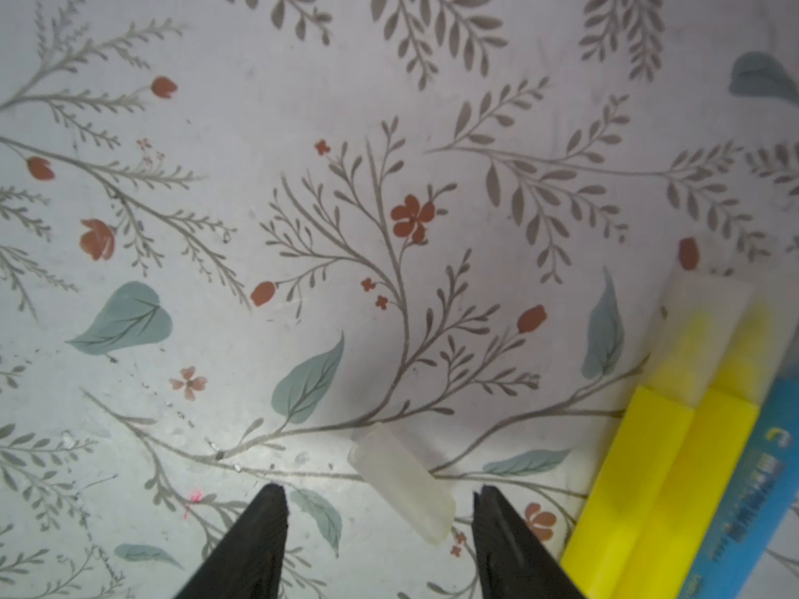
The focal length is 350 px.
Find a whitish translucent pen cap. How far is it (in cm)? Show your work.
Pixel: (706, 299)
Endpoints: (663, 394), (716, 276)
Size in the image = sqrt((716 - 663)^2 + (394 - 276)^2) = 129 px
Actual size ≈ 3.9 cm
Depth = focal length * actual size / size in the image = 350 * 3.9 / 129 = 10.6 cm
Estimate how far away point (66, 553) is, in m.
0.127
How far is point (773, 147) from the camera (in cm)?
10.4
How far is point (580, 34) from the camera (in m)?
0.099
